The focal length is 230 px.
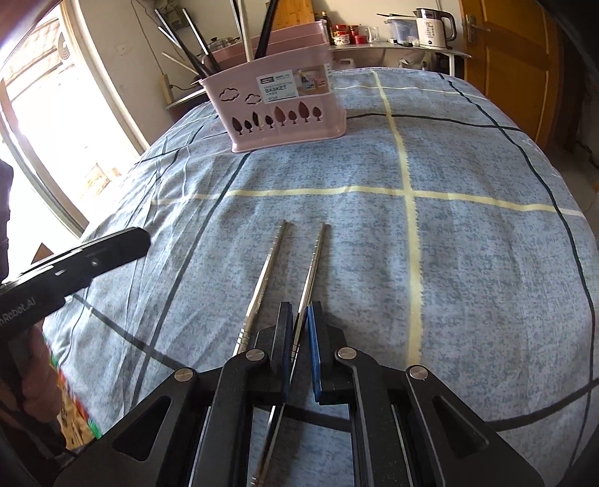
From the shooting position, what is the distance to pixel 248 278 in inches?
6.00

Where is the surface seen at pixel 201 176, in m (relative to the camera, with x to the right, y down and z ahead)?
(-0.117, -0.091, 0.251)

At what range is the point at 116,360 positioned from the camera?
0.442 ft

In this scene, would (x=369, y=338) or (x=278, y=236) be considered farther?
(x=278, y=236)

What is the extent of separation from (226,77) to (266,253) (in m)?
0.197

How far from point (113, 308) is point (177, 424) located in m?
0.196

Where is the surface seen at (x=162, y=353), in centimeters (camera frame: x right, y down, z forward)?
(-9.7, 7.3, 13.3)

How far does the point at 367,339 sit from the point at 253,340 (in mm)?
64

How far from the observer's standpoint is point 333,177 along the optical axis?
19.0 centimetres

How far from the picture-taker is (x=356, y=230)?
15.0 cm

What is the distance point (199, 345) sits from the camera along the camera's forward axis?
0.430ft

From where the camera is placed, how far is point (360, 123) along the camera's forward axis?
0.239 metres

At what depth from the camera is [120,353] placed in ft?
0.454

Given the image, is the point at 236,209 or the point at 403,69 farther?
the point at 403,69

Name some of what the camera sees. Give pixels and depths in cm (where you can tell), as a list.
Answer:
- kettle (430,22)
- table (468,262): 11.4 cm

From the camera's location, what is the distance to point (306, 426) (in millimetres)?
90

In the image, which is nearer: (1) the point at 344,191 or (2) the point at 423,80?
(1) the point at 344,191

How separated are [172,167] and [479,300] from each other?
1.302ft
